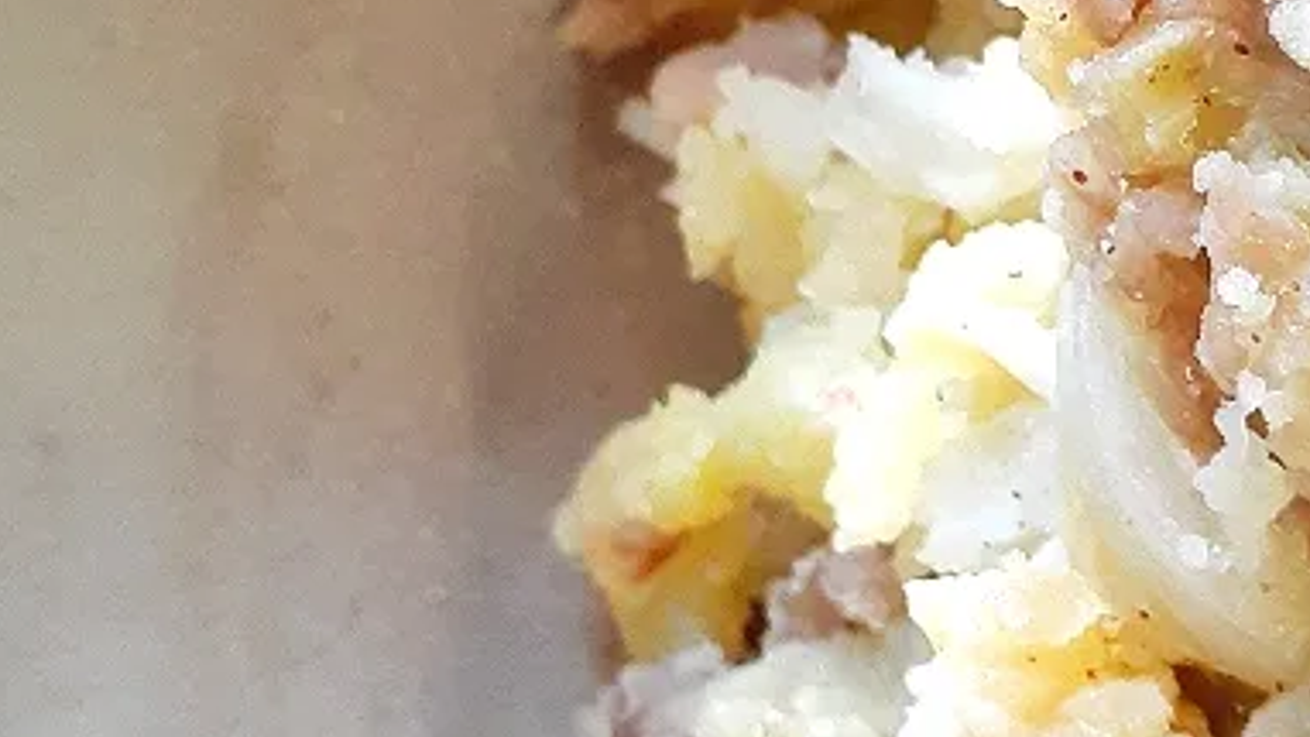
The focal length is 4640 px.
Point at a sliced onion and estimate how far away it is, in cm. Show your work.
Location: (1167, 512)
Edge pixels: (1057, 327), (1284, 683)
Span in the image = sqrt((1284 - 1057)^2 + (683 - 327)^2) = 422 px
True span ≈ 2.2 cm
Distance = focal length * true span / span in the image = 4640 * 2.2 / 422 = 24.2 cm
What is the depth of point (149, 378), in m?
0.27
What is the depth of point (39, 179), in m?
0.26
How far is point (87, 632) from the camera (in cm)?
26.1
